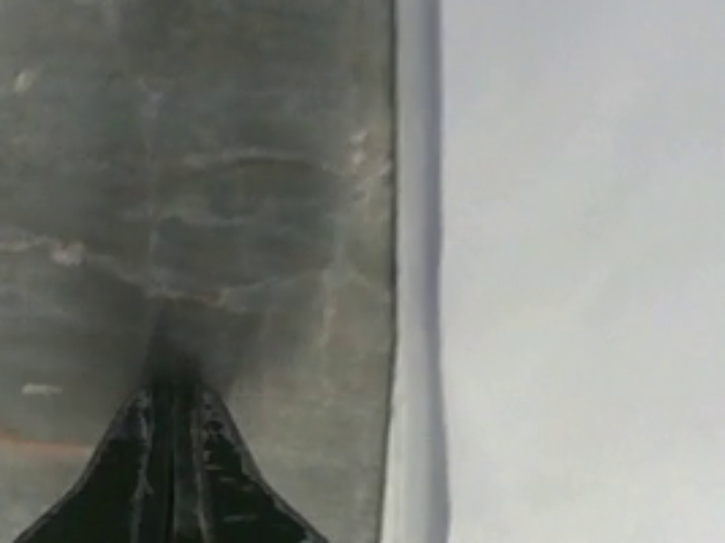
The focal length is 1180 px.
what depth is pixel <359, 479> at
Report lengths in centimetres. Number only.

15.8

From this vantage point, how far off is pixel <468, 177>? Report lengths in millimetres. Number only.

139

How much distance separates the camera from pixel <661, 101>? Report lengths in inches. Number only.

5.4

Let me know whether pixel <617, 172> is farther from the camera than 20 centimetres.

No

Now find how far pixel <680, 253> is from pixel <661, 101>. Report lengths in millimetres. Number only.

20

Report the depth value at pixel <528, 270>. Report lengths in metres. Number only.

0.146

